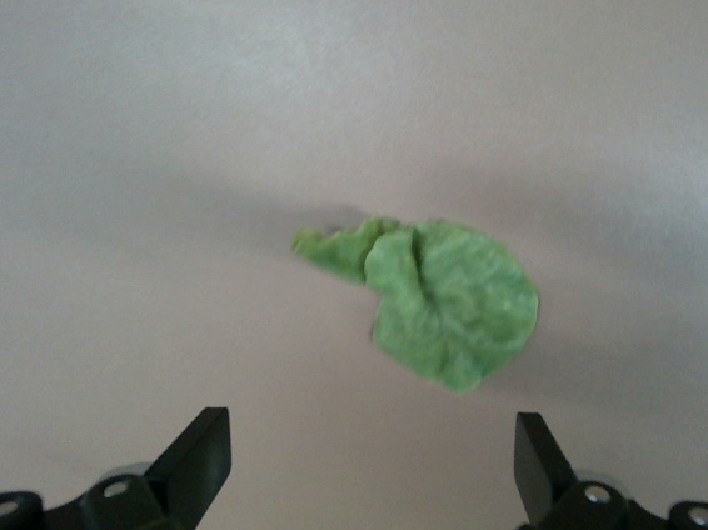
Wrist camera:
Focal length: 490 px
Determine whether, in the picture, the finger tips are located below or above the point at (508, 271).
The finger tips appear below the point at (508, 271) in the picture.
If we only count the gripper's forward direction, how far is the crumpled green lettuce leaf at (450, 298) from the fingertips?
The crumpled green lettuce leaf at (450, 298): 131 millimetres.
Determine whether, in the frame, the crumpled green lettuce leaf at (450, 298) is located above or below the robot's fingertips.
The crumpled green lettuce leaf at (450, 298) appears above the robot's fingertips in the frame.
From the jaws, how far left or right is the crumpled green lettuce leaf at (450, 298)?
Approximately 38 millimetres right.
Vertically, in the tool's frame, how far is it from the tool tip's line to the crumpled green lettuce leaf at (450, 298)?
It's 24 millimetres up.
